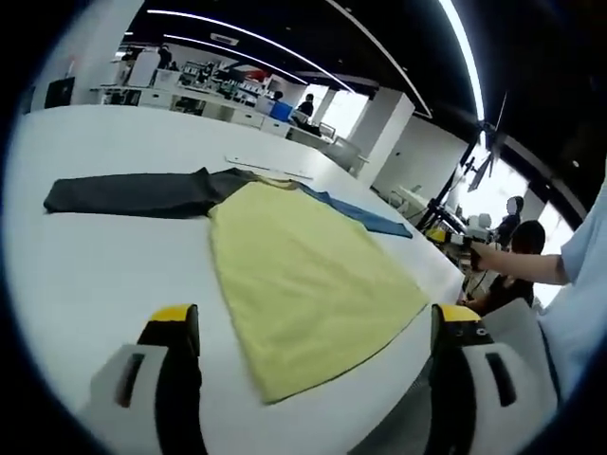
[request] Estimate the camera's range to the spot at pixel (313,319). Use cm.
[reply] around 20 centimetres
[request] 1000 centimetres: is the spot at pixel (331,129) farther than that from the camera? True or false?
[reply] false
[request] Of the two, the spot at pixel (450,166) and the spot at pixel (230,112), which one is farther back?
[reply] the spot at pixel (450,166)
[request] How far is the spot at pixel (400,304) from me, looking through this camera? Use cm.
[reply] around 29 centimetres
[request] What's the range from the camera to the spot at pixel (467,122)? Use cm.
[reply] around 296 centimetres
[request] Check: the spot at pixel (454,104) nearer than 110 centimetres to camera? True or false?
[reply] false
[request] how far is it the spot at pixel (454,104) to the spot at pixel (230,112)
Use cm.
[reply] around 401 centimetres
